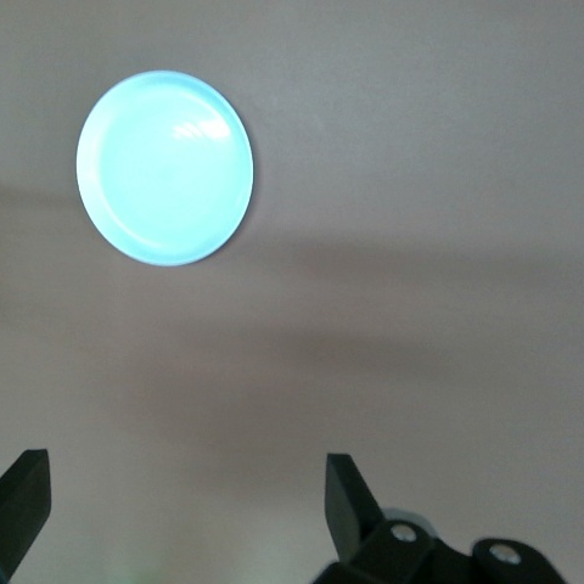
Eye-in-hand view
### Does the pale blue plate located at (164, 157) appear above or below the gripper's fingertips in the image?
The pale blue plate located at (164, 157) appears above the gripper's fingertips in the image.

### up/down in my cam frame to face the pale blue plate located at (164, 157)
Direction: up.

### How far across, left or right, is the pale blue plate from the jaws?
1.8 in to the left to line up with the pale blue plate.

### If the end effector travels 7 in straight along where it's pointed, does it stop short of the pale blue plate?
yes

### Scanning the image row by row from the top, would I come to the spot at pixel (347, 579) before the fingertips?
No.

